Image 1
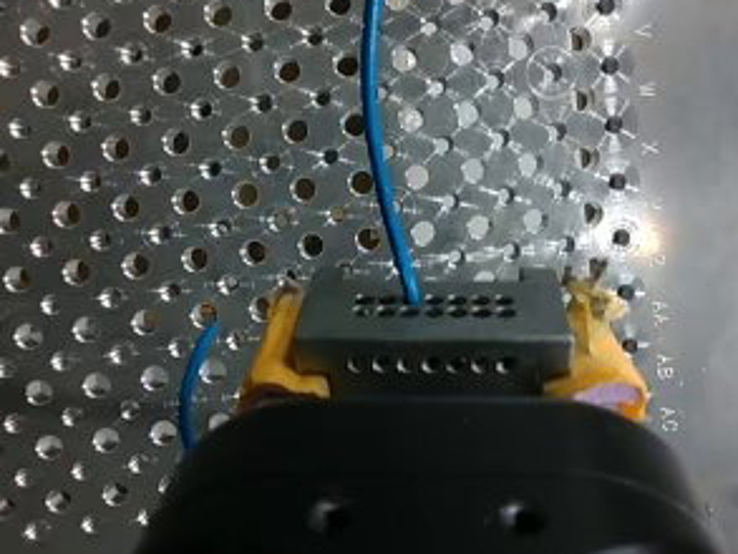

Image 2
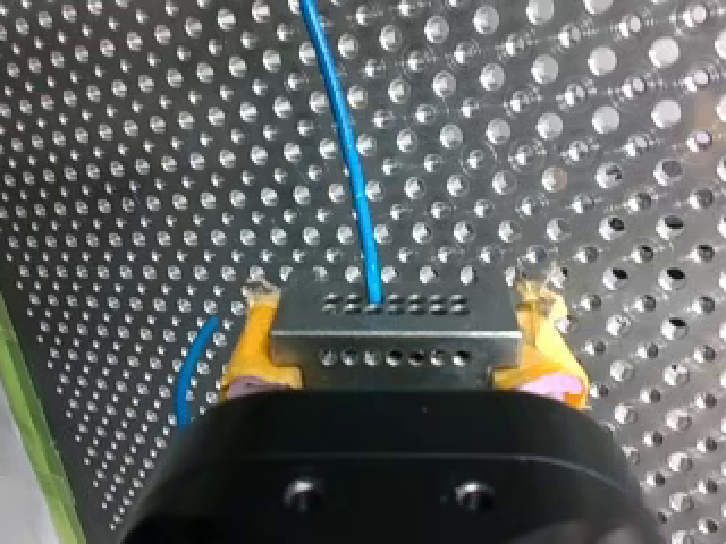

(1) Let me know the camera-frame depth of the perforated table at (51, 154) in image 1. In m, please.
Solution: 0.267m
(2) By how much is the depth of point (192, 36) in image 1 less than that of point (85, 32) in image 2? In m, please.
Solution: 0.097m
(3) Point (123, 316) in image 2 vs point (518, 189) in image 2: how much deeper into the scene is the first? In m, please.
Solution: 0.165m
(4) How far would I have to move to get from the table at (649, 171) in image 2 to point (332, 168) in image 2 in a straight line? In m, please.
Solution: 0.135m
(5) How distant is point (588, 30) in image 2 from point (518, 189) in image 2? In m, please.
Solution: 0.063m
